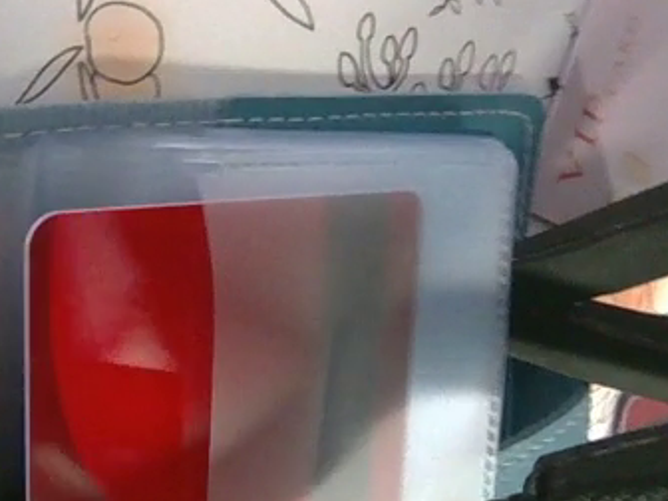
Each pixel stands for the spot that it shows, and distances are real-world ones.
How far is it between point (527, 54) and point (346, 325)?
57 mm

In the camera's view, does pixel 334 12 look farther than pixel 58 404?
Yes

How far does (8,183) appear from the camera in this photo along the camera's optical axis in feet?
0.271

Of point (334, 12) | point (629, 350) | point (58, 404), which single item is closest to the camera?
point (58, 404)

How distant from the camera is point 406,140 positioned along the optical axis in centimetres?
10.6

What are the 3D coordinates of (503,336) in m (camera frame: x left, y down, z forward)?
(-0.024, 0.012, 0.124)

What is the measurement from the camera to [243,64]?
101 mm

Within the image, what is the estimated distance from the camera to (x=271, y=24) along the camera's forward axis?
0.337ft

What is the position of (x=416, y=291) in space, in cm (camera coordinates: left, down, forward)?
(-1.0, 0.5, 11.1)

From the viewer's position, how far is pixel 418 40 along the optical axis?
11.9cm

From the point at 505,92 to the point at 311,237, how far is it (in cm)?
5.2

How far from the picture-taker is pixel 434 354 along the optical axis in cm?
11.5

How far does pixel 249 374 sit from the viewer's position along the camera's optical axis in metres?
0.095

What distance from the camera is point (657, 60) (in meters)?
0.156

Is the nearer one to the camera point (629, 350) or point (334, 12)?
point (334, 12)

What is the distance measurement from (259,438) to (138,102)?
40 mm

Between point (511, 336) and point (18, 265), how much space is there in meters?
0.076

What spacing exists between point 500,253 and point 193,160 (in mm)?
51

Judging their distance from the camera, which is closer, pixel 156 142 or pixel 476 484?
pixel 156 142

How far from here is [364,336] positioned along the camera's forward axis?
0.348ft

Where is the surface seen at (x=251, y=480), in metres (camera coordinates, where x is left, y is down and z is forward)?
(0.010, 0.026, 0.099)

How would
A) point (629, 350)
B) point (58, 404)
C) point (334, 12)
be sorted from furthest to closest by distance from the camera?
1. point (629, 350)
2. point (334, 12)
3. point (58, 404)

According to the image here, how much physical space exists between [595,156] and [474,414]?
0.054m
